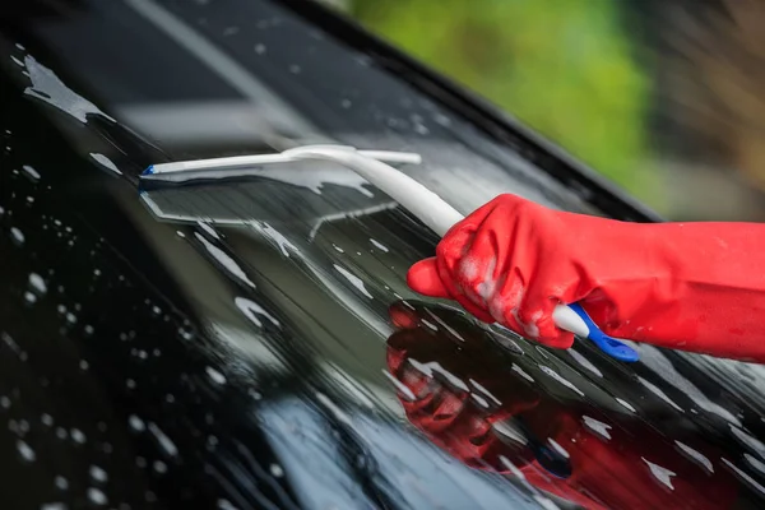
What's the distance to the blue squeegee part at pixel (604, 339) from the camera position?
76.6 cm.

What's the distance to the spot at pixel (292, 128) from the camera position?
101.6 cm.

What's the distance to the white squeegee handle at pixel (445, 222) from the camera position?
83.2 cm.

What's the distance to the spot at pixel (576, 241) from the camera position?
75.5 cm.

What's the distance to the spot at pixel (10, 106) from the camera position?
88.2 cm.

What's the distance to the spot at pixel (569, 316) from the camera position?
75.1 cm.

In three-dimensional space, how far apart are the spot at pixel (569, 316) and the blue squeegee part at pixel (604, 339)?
3.4 cm.

